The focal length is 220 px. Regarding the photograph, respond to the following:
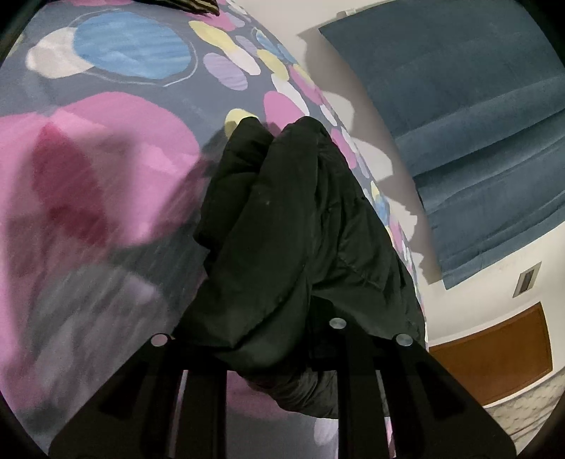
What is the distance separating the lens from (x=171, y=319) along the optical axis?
0.094 m

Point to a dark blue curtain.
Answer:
(476, 123)

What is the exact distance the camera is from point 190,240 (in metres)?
0.120

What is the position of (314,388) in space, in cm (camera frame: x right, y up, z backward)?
(1.7, -8.4, -9.2)

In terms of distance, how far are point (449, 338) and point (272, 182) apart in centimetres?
266.8

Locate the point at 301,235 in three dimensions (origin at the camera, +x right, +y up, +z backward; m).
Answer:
(0.009, -0.003, -0.109)

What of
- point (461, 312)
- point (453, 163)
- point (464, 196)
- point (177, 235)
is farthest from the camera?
point (461, 312)

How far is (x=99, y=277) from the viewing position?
7.0 cm

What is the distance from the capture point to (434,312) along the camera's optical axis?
56.73 inches

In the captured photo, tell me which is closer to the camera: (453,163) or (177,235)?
(177,235)

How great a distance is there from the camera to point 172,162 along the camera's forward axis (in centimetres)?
12.6

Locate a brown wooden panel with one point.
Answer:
[494,356]

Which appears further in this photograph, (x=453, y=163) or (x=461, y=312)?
(x=461, y=312)

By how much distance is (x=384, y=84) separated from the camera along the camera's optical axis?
1.768ft

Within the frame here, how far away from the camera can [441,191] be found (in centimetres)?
70.0

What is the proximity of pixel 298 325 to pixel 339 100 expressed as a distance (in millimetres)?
836

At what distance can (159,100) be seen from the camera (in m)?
0.129

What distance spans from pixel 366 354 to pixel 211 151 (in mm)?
166

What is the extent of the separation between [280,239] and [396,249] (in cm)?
68.1
